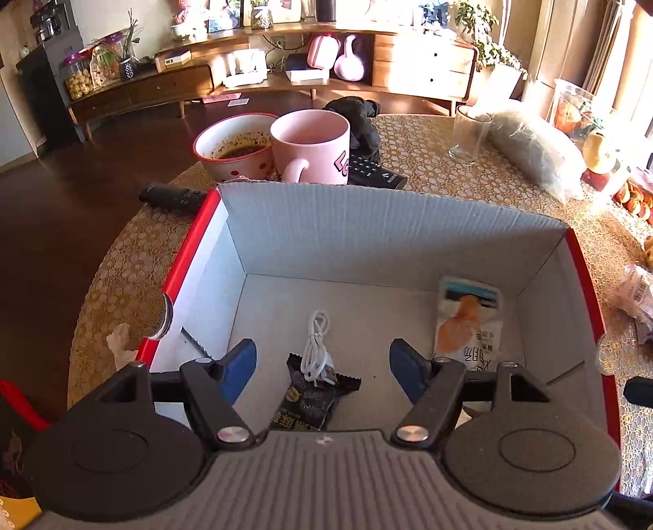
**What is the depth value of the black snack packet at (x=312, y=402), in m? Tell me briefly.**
Maybe 0.194 m.

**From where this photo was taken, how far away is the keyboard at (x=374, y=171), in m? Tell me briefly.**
I'd say 0.362 m.

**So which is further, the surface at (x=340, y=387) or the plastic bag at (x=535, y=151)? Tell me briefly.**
The plastic bag at (x=535, y=151).

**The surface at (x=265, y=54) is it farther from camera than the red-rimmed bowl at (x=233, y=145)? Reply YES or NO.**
YES

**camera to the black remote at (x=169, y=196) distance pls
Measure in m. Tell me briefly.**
That's 0.351 m.

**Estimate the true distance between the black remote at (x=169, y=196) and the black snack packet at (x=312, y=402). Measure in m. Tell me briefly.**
Somewhere around 0.309 m.

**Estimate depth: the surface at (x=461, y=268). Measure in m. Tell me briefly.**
It's about 0.243 m away.

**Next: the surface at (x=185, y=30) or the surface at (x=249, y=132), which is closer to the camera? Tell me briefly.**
The closer one is the surface at (x=249, y=132).

